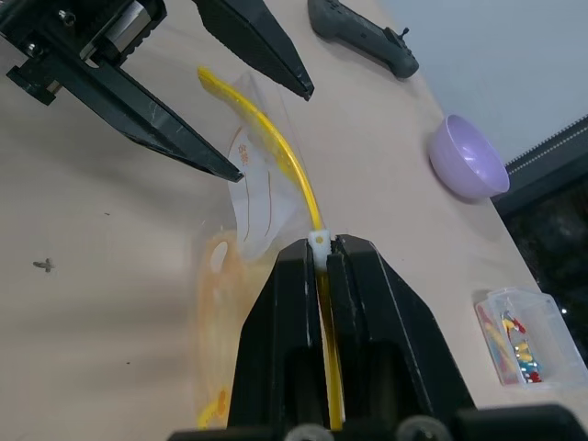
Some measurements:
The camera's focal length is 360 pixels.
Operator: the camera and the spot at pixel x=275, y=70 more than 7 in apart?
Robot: Nope.
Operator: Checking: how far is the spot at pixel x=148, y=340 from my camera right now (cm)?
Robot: Around 19.3 cm.
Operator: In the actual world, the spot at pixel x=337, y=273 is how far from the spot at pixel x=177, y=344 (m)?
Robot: Around 0.156 m.
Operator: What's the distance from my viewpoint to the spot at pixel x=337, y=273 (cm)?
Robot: Around 7.5 cm.
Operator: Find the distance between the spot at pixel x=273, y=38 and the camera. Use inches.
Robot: Around 4.9 in.
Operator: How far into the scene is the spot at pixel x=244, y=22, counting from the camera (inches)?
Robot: Around 4.9 in.
